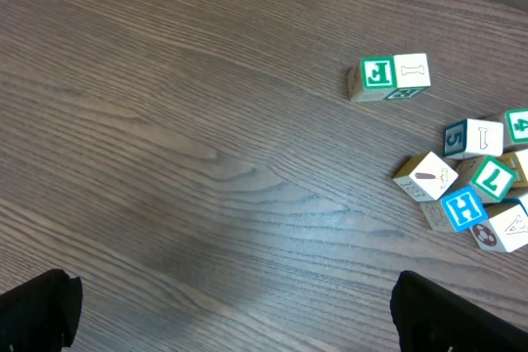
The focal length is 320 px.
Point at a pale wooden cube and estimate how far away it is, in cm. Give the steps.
Pixel: (425, 176)
Endpoints: (408, 161), (443, 193)
Size in pixels = sqrt((443 - 408)^2 + (193 - 161)^2) = 47 px
Real size ≈ 3.8 cm
Distance from the camera = focal length * real size / size in pixels = 320 * 3.8 / 47 = 25.9 cm
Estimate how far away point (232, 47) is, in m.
0.31
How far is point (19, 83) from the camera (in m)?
0.31
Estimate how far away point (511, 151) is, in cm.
28.2
